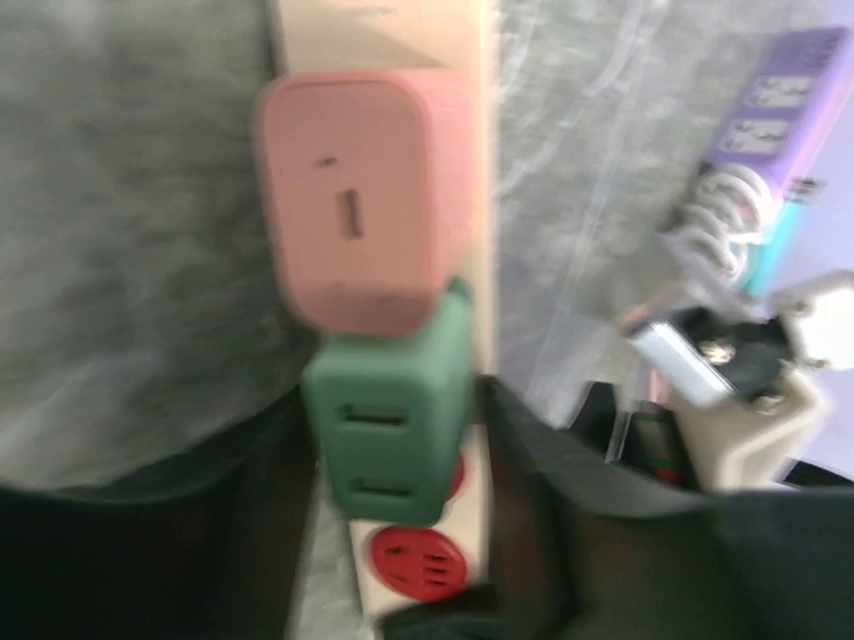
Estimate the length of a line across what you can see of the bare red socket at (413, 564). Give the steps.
Real size ≈ 3.6 cm
Edges: (367, 560), (467, 569)
Size in pixels = √((467 − 367)² + (569 − 560)²) = 100 px
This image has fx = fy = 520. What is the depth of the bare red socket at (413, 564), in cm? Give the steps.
Depth = focal length × real size ÷ size in pixels = 520 × 3.6 ÷ 100 = 18.7 cm
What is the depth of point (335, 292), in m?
0.100
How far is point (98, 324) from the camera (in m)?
0.120
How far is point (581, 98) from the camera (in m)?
0.238
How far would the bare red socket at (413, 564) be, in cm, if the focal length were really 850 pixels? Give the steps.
Depth = focal length × real size ÷ size in pixels = 850 × 3.6 ÷ 100 = 30.6 cm
